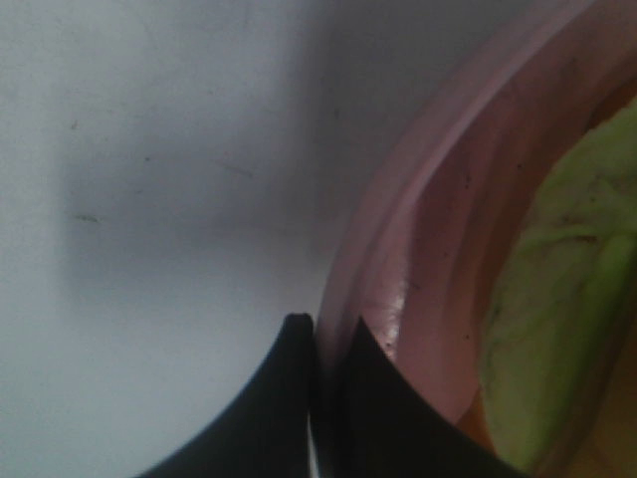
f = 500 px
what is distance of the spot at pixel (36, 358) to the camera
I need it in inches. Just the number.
6.1

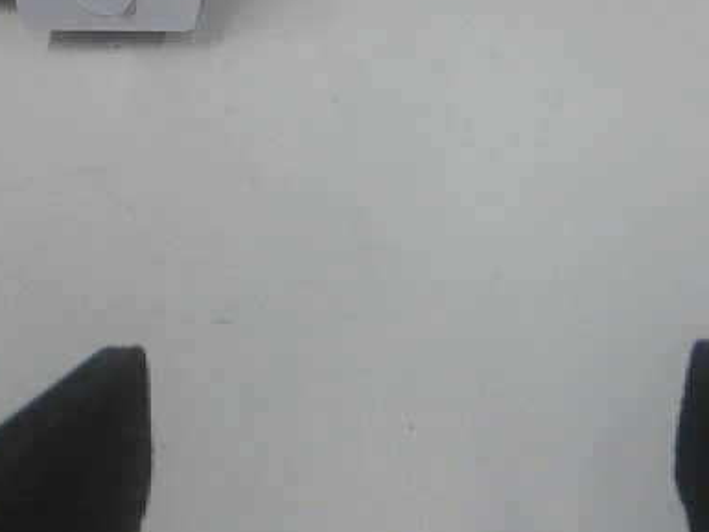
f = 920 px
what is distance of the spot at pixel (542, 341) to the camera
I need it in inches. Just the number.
16.2

